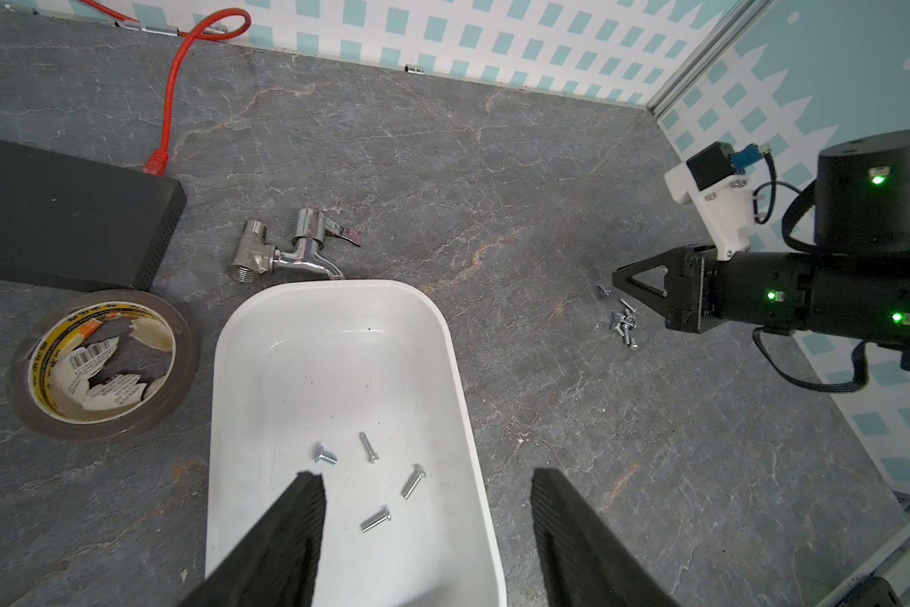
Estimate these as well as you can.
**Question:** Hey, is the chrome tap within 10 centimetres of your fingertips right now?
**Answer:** No

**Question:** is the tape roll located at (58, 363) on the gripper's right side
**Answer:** No

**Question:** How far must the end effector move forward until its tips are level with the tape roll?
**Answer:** 13.1 centimetres

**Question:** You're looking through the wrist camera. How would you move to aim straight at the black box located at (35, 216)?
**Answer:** Left 28.7 centimetres / up 2.4 centimetres

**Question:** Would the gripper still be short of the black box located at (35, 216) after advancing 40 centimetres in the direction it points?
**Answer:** No

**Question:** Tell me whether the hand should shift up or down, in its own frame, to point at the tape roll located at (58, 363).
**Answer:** Down

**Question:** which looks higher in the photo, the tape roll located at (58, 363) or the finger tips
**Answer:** The tape roll located at (58, 363)

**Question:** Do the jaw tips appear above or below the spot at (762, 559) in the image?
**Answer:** Above

